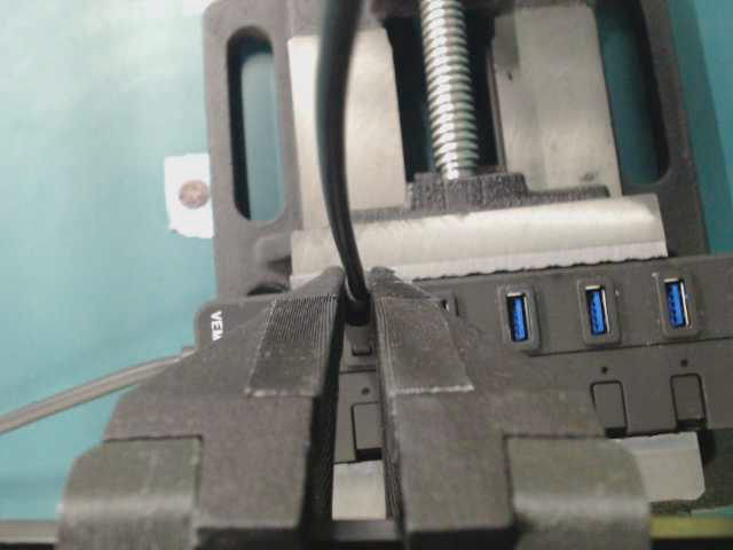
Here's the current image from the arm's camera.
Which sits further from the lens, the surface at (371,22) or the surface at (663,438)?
the surface at (371,22)

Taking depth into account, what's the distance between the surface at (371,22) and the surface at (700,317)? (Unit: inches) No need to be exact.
5 inches

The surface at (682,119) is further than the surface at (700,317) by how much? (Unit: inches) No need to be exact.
2 inches

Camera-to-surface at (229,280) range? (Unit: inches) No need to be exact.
10 inches

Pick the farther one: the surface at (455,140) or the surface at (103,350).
the surface at (103,350)

